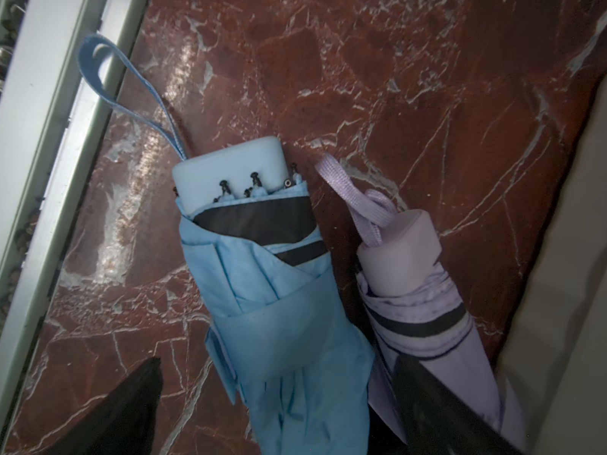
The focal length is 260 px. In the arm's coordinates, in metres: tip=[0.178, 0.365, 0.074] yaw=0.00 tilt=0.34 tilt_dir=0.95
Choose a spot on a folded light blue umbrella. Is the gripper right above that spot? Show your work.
Folded light blue umbrella: at (276, 315)
Spot straight below the gripper: (272, 340)
Error right in the picture ≈ 0.002 m
Error up in the picture ≈ 0.011 m
Picture right, in the arm's axes = (cos(yaw), sin(yaw)) = (cos(0.00), sin(0.00)) = (1.000, 0.000)
Picture up, in the arm's axes = (-sin(yaw), cos(yaw)) = (0.000, 1.000)
Move = error right × picture right + error up × picture up = 0.002 × (1.000, 0.000) + 0.011 × (0.000, 1.000) = (0.002, 0.011) m
Target = tip + move = (0.178, 0.365) + (0.002, 0.011) = (0.180, 0.376) m
Distance to move = √(0.002² + 0.011²) = 0.011 m
Lined up (within 0.02 m)? 0.011 < 0.02, so yes
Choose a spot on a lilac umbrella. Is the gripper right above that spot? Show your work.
Lilac umbrella: at (417, 307)
Spot straight below the gripper: (272, 340)
Error right in the picture ≈ 0.070 m
Error up in the picture ≈ 0.009 m
Picture right, in the arm's axes = (cos(yaw), sin(yaw)) = (cos(0.00), sin(0.00)) = (1.000, 0.000)
Picture up, in the arm's axes = (-sin(yaw), cos(yaw)) = (0.000, 1.000)
Move = error right × picture right + error up × picture up = 0.070 × (1.000, 0.000) + 0.009 × (0.000, 1.000) = (0.070, 0.009) m
Target = tip + move = (0.178, 0.365) + (0.070, 0.009) = (0.248, 0.374) m
Distance to move = √(0.070² + 0.009²) = 0.071 m
Lined up (within 0.02 m)? 0.071 ≥ 0.02, so no
